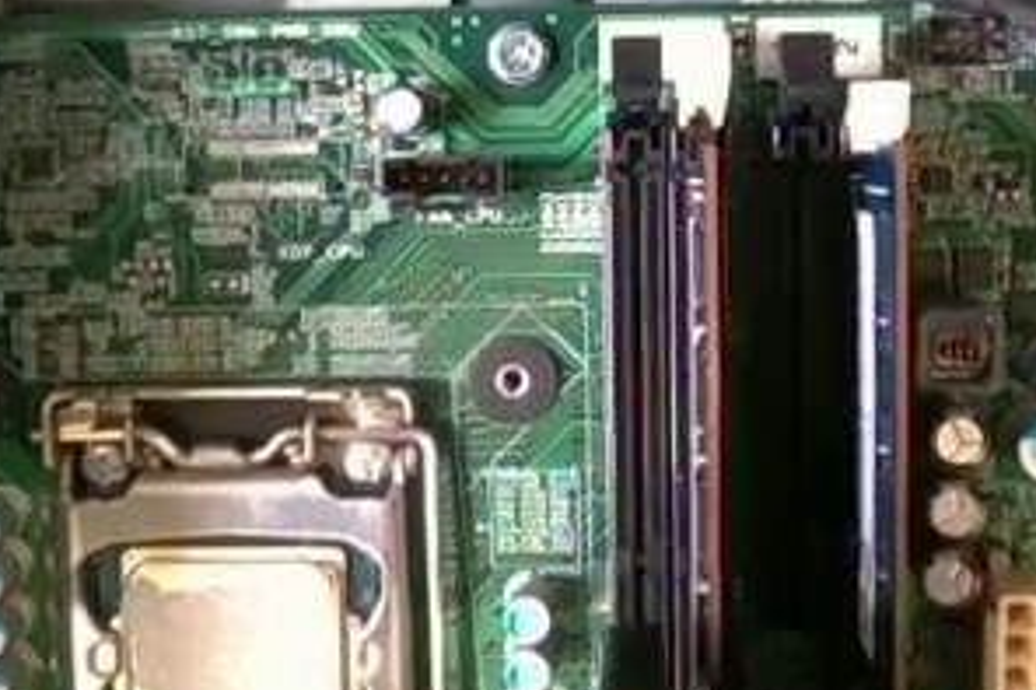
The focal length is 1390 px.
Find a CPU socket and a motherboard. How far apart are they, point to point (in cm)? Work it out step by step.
CPU socket: at (253, 537), depth ≈ 18.5 cm
Motherboard: at (36, 439), depth ≈ 18.5 cm
Gap across the image ≈ 3.2 cm
Depth gap = 18.5 − 18.5 = 0.0 cm
Total distance = √(gap across the image² + depth gap²) = √(3.2² + 0.0²) = 3.2 cm
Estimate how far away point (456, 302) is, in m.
0.19
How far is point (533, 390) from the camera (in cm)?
18.6
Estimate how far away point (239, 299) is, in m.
0.19
